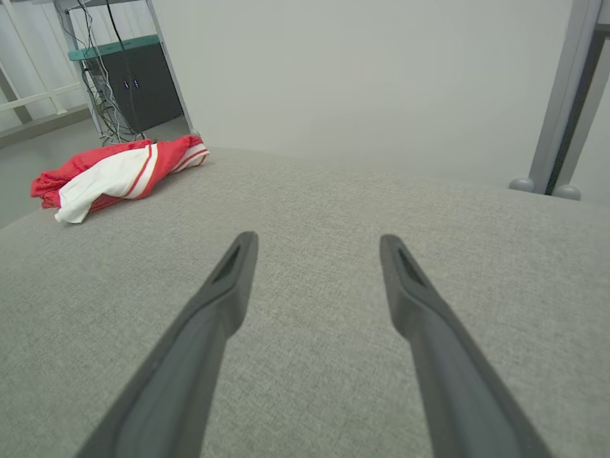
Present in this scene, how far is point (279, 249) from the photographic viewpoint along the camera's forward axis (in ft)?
0.857

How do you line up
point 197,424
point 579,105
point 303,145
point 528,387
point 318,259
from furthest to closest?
point 303,145, point 579,105, point 318,259, point 528,387, point 197,424

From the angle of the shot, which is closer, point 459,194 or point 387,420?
point 387,420

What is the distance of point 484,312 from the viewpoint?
0.595ft

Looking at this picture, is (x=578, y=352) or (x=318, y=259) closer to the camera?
(x=578, y=352)

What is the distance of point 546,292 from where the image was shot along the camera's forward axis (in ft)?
0.609

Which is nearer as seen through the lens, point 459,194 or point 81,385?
point 81,385

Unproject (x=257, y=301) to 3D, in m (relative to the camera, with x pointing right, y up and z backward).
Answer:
(-0.033, -0.050, -0.216)

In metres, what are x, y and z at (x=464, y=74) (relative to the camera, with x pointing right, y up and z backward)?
(0.272, 0.264, -0.504)

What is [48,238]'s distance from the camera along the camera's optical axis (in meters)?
0.342

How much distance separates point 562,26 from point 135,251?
61.6 cm

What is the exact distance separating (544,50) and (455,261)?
43.2cm

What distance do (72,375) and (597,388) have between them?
0.294 meters

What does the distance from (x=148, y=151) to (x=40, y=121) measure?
1572 millimetres

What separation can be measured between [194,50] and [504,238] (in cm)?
93.1

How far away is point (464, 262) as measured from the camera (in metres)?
0.217

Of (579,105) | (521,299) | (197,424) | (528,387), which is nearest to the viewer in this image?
(197,424)

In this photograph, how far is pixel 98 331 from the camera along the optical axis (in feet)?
0.724

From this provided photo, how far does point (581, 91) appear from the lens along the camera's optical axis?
1.411 feet

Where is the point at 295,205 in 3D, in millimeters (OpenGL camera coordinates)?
(-9, 25, -319)

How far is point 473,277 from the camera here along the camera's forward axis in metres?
0.205

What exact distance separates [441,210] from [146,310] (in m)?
0.258

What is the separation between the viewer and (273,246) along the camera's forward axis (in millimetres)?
265
